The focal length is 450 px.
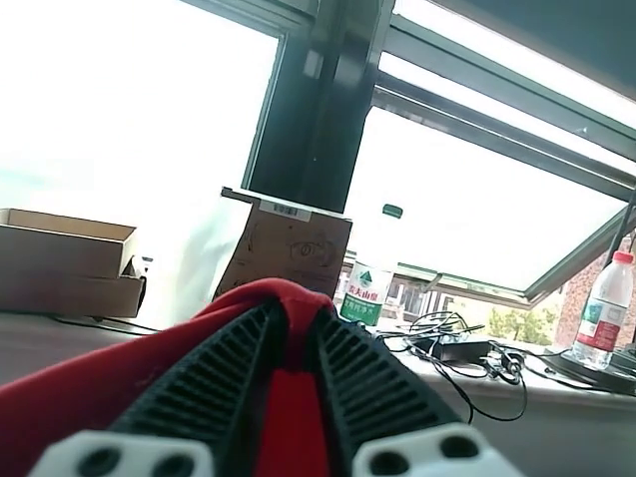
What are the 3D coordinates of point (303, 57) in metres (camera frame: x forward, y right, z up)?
(0.716, -0.024, 0.287)

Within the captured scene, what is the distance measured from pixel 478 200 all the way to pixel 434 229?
0.117m

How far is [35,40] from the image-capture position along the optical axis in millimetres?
712

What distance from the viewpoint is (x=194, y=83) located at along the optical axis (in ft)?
2.542

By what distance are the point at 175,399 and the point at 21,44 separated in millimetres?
826

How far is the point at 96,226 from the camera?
734mm

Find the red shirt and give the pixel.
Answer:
(88, 388)

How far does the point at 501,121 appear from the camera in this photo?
893mm

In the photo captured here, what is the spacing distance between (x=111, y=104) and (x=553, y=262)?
1022 millimetres

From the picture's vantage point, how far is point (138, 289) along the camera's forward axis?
572mm

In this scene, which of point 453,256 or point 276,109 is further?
point 453,256

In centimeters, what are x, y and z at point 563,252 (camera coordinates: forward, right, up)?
(109.4, 60.1, -3.5)

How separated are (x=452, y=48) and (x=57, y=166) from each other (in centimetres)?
69.6

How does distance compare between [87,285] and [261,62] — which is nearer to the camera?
[87,285]

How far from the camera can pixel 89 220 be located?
732 mm

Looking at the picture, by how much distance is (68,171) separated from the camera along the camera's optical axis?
2.531ft

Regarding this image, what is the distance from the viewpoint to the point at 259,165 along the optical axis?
727mm

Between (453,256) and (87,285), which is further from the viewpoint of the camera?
(453,256)
